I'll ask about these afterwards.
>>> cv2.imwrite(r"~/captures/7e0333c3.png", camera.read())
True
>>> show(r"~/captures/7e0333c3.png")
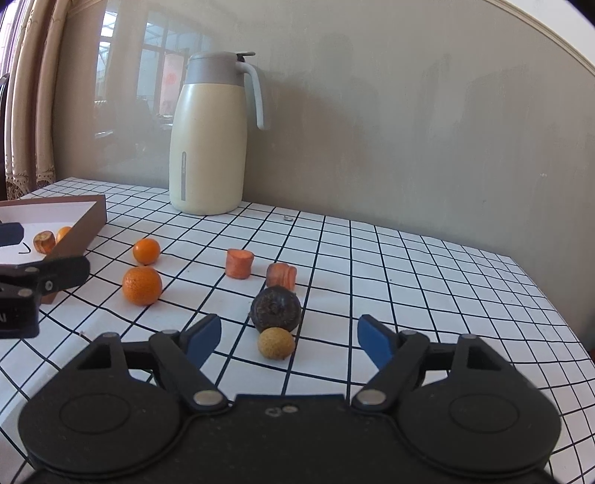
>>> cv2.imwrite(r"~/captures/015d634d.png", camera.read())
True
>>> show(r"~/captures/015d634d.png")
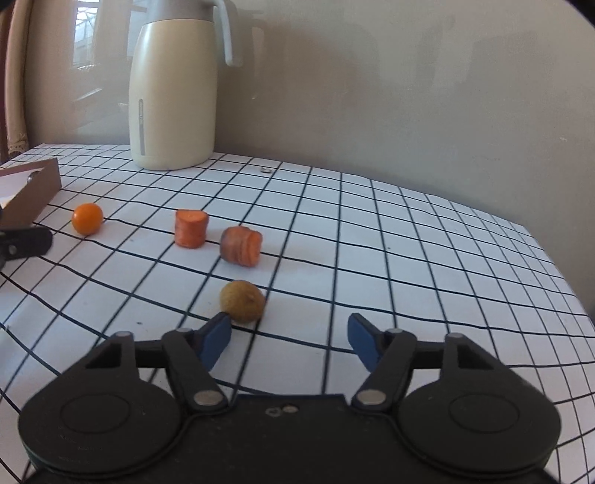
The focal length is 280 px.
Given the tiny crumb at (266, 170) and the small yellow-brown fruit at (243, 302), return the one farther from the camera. The tiny crumb
